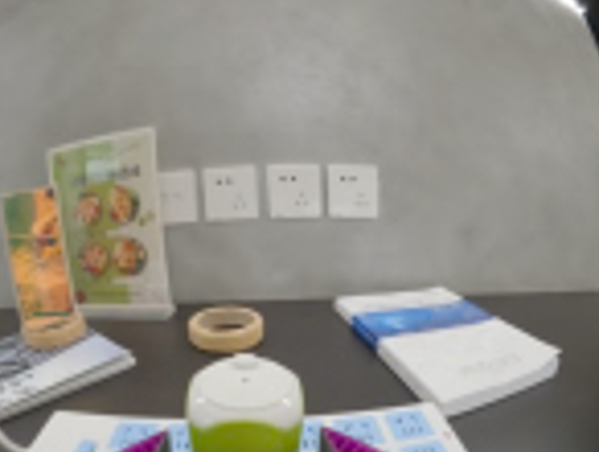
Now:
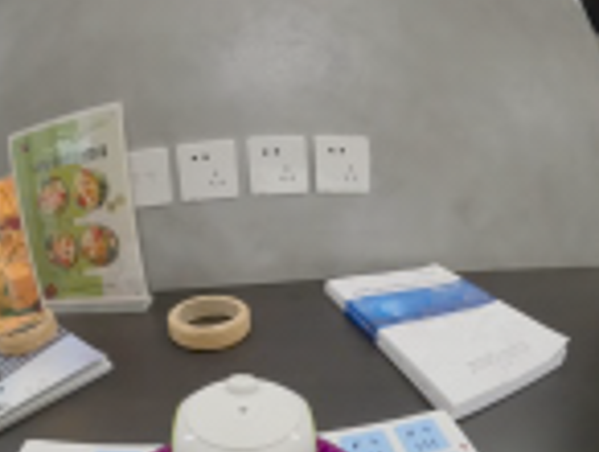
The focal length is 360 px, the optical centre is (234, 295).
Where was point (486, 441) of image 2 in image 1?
[473, 437]
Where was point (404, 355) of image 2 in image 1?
[401, 361]
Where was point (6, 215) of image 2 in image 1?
[46, 222]
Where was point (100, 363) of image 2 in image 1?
[124, 358]
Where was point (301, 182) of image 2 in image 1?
[315, 208]
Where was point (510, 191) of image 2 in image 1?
[514, 216]
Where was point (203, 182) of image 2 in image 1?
[226, 204]
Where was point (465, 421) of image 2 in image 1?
[455, 419]
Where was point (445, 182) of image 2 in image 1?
[450, 209]
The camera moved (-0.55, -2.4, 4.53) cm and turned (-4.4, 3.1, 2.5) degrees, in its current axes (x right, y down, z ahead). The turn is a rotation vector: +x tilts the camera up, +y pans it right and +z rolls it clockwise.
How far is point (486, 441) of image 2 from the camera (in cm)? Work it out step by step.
Match in image 1: (473, 437)
Lens distortion: too large to triangulate
Depth ≈ 22.2 cm
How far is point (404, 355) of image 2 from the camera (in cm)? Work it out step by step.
Match in image 1: (401, 361)
Lens distortion: too large to triangulate
Depth ≈ 32.7 cm
